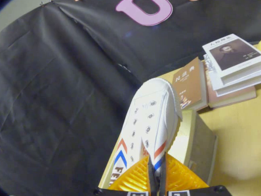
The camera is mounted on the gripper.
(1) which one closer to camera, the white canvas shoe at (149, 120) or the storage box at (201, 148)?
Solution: The white canvas shoe is in front.
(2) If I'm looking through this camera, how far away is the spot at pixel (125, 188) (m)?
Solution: I'd estimate 0.075 meters.
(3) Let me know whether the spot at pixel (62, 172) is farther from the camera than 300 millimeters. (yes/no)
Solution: yes
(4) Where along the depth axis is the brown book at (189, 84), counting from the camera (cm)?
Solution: It's roughly 45.2 centimeters from the lens.
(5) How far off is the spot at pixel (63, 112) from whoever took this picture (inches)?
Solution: 30.3 inches from the camera.
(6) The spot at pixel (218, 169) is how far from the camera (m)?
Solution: 0.225 meters from the camera.
